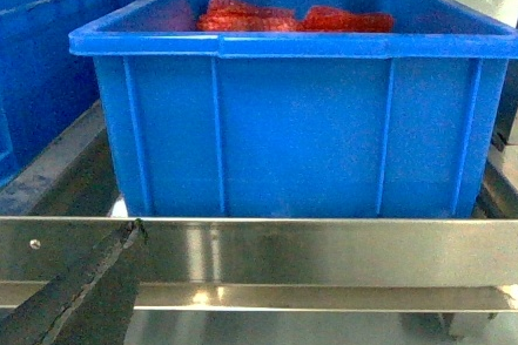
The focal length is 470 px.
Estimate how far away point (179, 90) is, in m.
0.36
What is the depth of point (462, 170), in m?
0.39
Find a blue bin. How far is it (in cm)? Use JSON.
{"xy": [229, 123], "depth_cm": 36.9}
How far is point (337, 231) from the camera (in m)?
0.35
